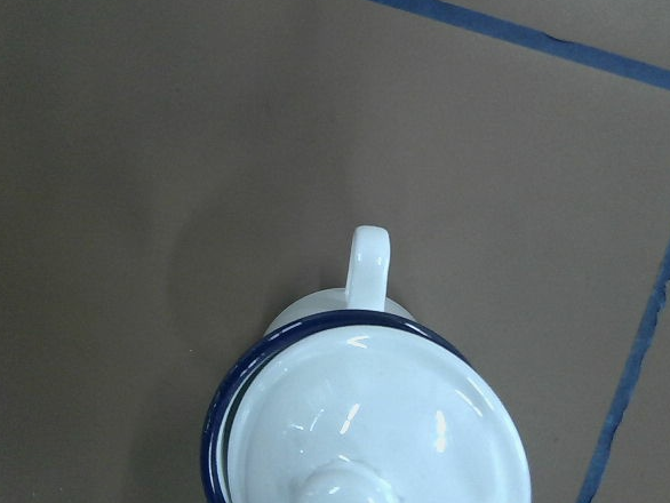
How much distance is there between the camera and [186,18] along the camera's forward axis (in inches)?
10.76

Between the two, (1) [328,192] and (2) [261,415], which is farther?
(1) [328,192]

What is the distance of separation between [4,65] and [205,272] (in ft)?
0.487

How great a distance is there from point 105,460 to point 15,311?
0.096m

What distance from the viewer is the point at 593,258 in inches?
11.30

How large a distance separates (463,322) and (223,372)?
13.5 centimetres

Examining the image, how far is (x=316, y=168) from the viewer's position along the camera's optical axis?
281 millimetres

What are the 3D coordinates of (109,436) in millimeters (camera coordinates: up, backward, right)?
(-103, -294, -126)

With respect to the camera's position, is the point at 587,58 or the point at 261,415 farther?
the point at 587,58

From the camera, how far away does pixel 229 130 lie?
0.279 meters

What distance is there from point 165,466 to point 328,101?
0.722ft

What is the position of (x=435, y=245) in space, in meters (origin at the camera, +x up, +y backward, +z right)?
(0.003, -0.286, 0.054)

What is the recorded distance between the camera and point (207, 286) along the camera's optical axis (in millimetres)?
287

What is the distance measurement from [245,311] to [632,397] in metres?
0.221

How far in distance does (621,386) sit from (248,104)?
256 millimetres

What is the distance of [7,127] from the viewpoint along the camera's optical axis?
10.94 inches

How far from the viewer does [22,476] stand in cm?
29.6

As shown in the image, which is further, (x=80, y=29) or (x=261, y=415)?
(x=80, y=29)

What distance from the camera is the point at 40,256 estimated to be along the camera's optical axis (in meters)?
0.283

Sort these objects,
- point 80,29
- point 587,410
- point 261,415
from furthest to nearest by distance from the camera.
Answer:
point 587,410, point 80,29, point 261,415

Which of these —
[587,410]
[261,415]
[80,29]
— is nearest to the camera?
[261,415]

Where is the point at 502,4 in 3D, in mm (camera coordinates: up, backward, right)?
(127, -273, 86)

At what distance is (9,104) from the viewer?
0.277 m
